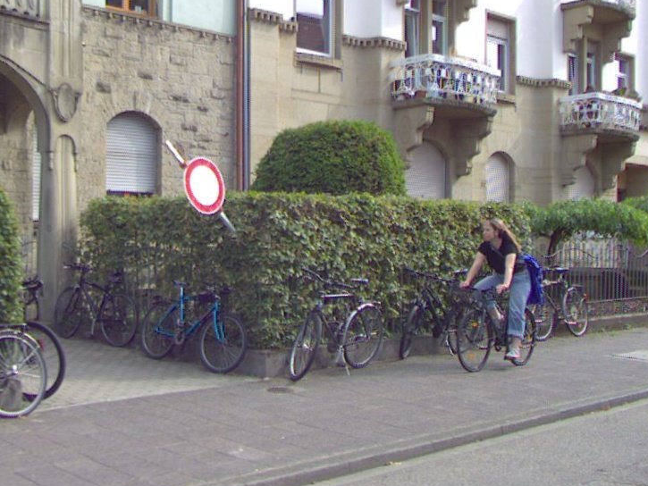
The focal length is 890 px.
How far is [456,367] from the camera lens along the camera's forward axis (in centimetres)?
1039

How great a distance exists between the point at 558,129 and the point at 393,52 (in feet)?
24.7

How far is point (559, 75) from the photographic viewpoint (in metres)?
26.3

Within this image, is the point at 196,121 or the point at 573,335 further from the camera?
the point at 196,121

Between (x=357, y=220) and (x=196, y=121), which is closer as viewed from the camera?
(x=357, y=220)

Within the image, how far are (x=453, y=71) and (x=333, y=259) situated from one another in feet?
43.7

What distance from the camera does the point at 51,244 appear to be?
39.2 ft

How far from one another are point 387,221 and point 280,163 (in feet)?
7.13

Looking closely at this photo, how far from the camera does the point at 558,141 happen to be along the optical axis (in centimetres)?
2637

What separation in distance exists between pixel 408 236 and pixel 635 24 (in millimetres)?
19468

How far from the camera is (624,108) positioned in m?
26.8

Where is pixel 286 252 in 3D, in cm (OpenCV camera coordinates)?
(-43, 10, 976)

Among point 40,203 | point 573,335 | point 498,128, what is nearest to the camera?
point 40,203

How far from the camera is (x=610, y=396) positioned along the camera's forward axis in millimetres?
9341

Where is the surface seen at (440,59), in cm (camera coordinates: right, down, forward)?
(244, -388, 2031)

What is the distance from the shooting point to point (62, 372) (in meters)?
8.68

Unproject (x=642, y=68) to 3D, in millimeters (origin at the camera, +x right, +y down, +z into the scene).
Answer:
(10021, -5468, 31328)

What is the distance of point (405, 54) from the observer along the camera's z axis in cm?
2052

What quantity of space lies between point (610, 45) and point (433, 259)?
1899 cm

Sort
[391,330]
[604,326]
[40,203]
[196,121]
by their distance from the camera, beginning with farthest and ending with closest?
[196,121]
[604,326]
[40,203]
[391,330]

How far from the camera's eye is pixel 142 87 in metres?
15.6

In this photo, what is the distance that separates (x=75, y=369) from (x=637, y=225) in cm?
1357

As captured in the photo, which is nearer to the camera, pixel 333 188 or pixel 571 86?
pixel 333 188
